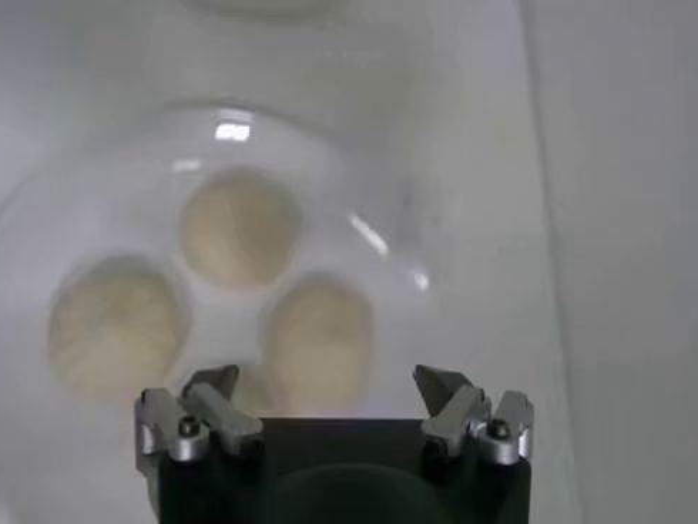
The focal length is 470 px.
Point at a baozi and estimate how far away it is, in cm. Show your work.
Position in the image: (241, 228)
Endpoints: (187, 200), (289, 258)
Apparent span = sqrt((289 - 187)**2 + (258 - 200)**2) = 117 px
True span ~ 8.1 cm
Depth = focal length * true span / apparent span = 470 * 8.1 / 117 = 32.5 cm
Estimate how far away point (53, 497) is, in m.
0.287
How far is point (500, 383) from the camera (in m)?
0.365
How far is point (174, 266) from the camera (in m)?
0.317
